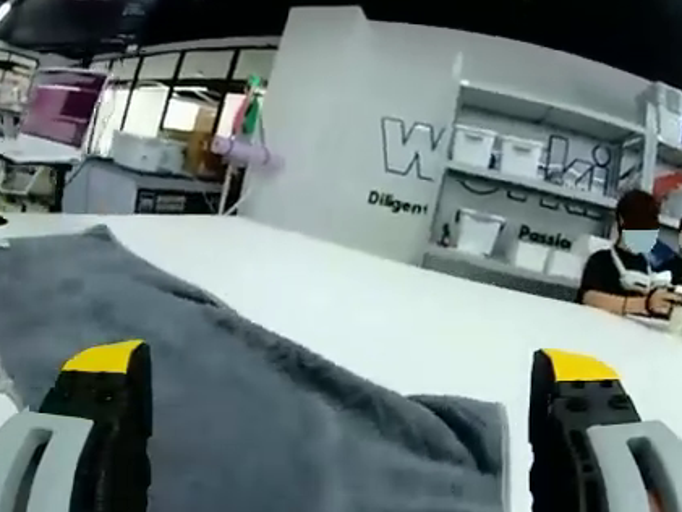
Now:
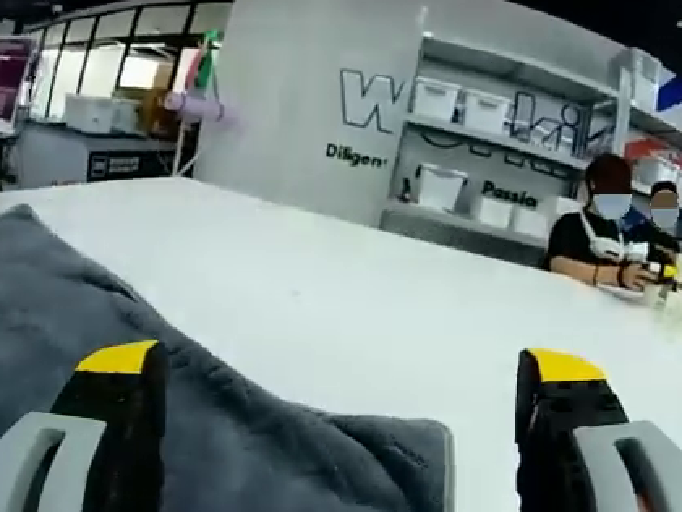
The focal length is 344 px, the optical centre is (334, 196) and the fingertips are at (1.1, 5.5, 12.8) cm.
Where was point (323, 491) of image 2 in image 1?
[405, 452]
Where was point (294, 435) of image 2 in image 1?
[380, 408]
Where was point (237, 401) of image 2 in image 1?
[332, 384]
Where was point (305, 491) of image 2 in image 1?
[390, 452]
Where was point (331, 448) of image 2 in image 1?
[412, 418]
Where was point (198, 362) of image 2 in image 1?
[297, 355]
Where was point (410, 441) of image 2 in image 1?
[474, 408]
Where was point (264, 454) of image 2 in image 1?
[356, 425]
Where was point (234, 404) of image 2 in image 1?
[329, 386]
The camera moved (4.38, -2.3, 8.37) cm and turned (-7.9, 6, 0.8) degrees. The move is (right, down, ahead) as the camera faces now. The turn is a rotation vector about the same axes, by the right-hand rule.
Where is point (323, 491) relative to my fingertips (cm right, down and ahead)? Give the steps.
In image 1: (405, 452)
Lens distortion: too large to triangulate
Depth by eye ≈ 16.4 cm
Right of the camera ≈ -0.8 cm
Down from the camera ≈ 19.5 cm
Offset = (right, down, depth) - fingertips = (-0.8, 19.5, 16.4) - (1.1, 5.5, 12.8) = (-1.9, 14.0, 3.6) cm
Between the fingers? no
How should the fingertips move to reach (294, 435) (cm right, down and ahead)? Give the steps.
In image 1: (380, 408)
Lens distortion: too large to triangulate
Depth by eye ≈ 20.3 cm
Right of the camera ≈ -3.0 cm
Down from the camera ≈ 17.2 cm
Offset = (right, down, depth) - fingertips = (-3.0, 17.2, 20.3) - (1.1, 5.5, 12.8) = (-4.1, 11.7, 7.5) cm
Between the fingers? no
